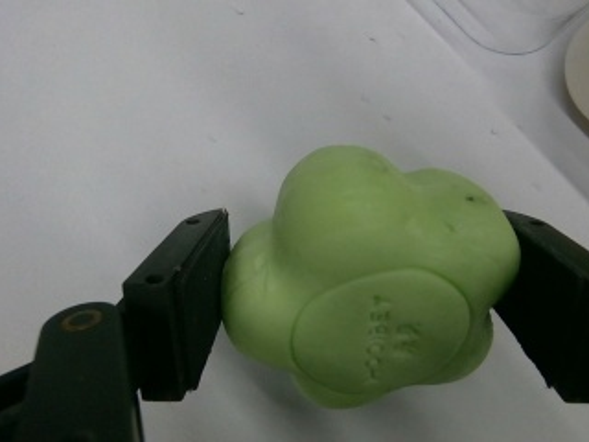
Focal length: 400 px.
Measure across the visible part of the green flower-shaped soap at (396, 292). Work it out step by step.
Actual size ≈ 5.4 cm
Edge pixels: (244, 237), (490, 326)
Size in pixels = sqrt((490 - 244)^2 + (326 - 237)^2) = 262 px
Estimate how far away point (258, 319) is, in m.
0.076
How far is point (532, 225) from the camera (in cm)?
8.7
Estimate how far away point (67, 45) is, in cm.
13.4
